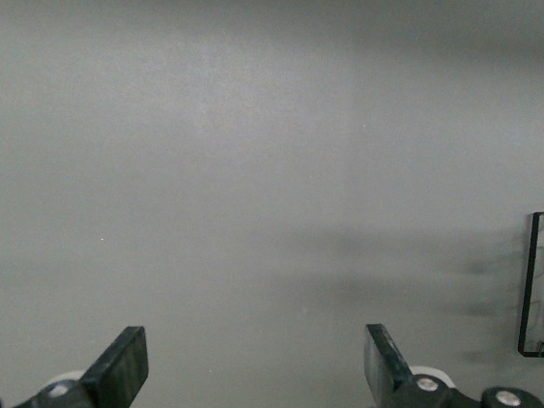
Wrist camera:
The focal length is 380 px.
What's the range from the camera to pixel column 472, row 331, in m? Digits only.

0.572

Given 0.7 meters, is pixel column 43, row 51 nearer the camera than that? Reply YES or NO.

YES

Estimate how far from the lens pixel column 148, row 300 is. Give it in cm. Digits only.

58.6

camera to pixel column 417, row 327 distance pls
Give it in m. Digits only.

0.575

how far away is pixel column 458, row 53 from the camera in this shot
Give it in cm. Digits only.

50.6

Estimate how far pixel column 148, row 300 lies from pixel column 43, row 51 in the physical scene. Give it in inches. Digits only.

15.3

